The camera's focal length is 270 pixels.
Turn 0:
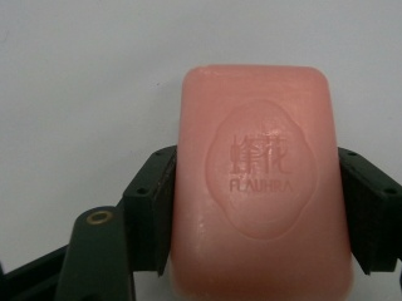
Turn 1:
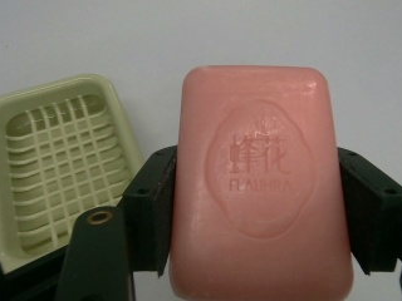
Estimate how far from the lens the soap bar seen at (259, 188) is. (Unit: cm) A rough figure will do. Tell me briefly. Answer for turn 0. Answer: The soap bar seen at (259, 188) sits about 8 cm away.
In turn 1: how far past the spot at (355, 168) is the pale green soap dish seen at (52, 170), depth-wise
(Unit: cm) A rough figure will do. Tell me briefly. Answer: By about 11 cm.
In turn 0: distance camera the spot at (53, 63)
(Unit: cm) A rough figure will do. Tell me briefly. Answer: That's 13 cm.
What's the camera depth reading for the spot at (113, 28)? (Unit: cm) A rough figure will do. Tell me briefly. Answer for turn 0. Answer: About 14 cm.
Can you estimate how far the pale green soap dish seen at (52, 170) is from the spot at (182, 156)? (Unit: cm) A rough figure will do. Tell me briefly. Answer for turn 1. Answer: Roughly 14 cm in a straight line.
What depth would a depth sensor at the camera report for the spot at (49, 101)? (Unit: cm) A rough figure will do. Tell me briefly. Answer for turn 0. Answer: Approximately 13 cm.
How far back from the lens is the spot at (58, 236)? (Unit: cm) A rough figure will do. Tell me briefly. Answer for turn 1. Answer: Around 16 cm.
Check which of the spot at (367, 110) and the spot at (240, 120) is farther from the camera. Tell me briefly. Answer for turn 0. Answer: The spot at (367, 110) is the more distant one.
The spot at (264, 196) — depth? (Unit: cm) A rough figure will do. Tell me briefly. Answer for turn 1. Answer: That's 8 cm.
